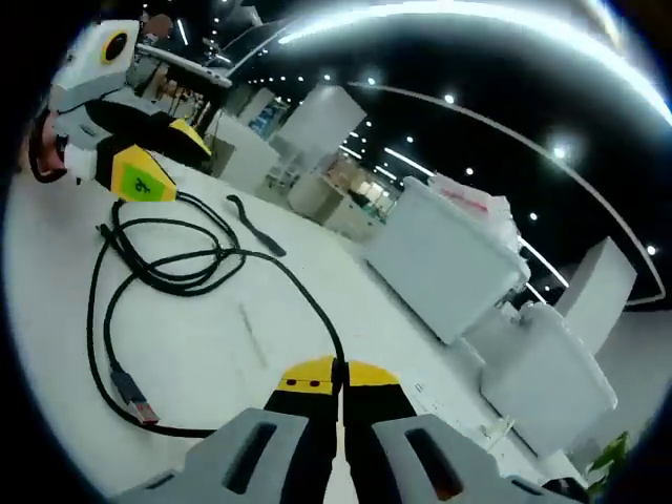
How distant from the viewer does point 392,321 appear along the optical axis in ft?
1.34

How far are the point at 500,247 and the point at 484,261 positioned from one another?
5.1cm

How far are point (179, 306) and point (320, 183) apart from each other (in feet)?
12.22

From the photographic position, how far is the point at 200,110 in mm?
973

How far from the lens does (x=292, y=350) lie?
7.36 inches

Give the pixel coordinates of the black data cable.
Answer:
[189,275]

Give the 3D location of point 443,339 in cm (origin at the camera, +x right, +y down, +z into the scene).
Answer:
(23.6, 21.6, 48.3)

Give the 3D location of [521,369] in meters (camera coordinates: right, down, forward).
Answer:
(0.366, 0.247, 0.311)

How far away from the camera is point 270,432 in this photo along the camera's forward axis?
46 mm

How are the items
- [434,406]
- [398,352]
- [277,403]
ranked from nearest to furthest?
1. [277,403]
2. [434,406]
3. [398,352]

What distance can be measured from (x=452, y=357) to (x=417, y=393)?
0.877 ft

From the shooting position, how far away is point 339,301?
33.6 cm

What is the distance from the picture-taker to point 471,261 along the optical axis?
45.9cm

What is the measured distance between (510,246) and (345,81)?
482.9 cm

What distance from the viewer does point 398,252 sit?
0.59 m

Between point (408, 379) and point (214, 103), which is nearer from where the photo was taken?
point (408, 379)

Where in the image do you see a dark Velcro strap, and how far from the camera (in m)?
(255, 227), 0.346 m

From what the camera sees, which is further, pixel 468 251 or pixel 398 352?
pixel 468 251

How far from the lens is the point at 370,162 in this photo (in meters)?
5.13

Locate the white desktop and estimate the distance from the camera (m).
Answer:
[231,356], 0.135 m
